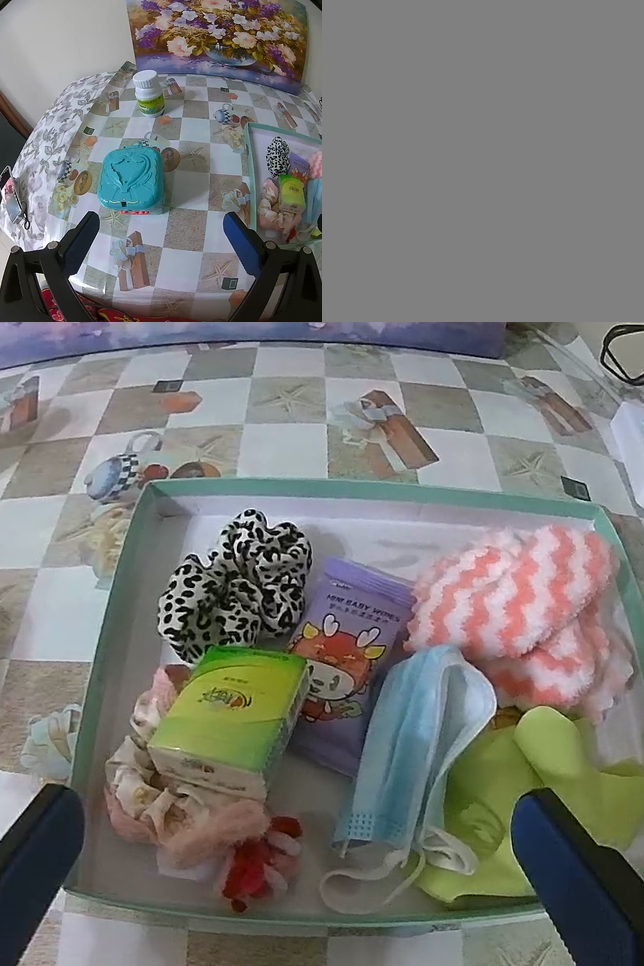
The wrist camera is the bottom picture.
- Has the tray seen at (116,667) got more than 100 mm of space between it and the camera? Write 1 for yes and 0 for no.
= 1
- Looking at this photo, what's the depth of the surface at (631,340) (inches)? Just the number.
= 18.5
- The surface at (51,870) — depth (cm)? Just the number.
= 8.4
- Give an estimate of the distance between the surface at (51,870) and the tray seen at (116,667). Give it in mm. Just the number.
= 182
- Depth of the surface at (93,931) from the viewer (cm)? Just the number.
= 19.4
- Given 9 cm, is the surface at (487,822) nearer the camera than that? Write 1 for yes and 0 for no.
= 0
